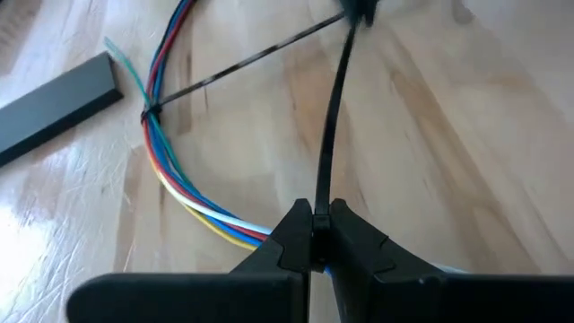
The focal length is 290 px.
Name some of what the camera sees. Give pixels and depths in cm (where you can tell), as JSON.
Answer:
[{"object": "cables", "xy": [170, 175]}, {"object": "black strap", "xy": [319, 202]}, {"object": "black ziptie", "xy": [147, 113], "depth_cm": 18.9}]

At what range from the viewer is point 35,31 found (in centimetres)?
28.8

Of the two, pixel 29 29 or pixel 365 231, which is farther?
pixel 29 29

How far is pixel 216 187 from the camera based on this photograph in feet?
0.51

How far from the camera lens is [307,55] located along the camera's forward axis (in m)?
0.19

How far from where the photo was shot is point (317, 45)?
18.9 cm

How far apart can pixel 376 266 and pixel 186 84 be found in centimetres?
18.2

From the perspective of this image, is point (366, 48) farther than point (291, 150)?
Yes

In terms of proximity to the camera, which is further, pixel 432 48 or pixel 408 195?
pixel 432 48

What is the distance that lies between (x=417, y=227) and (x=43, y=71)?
1.035ft

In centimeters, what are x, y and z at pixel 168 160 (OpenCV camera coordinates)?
(-7.0, -0.3, 16.8)

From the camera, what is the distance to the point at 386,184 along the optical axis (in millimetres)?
136

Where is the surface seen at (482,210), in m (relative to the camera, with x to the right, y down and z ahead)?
(0.082, 0.019, 0.121)

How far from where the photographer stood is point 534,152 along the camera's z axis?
0.13 m

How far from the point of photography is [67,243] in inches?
6.25

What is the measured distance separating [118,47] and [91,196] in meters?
0.14

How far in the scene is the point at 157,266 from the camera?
141 mm

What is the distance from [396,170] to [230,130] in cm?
9.4
